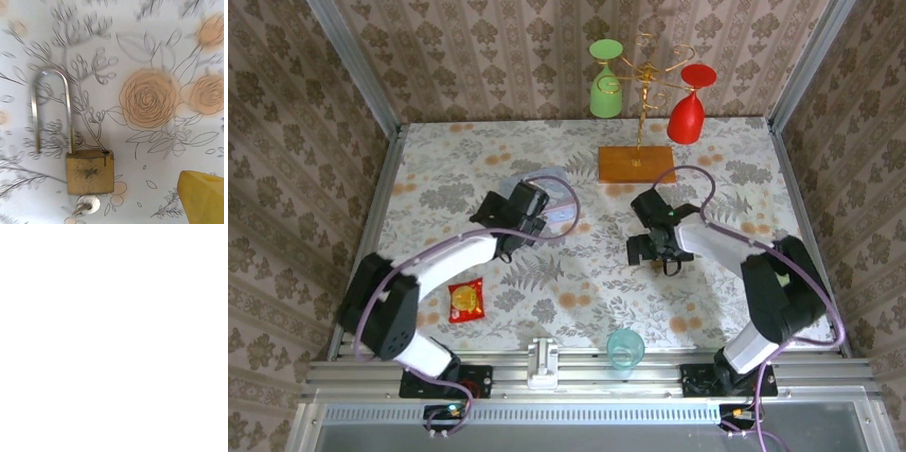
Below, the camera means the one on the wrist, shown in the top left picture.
### Which of the key at pixel x=85, y=206 and the padlock at pixel x=89, y=171 has the smaller distance to the fingertips?
padlock

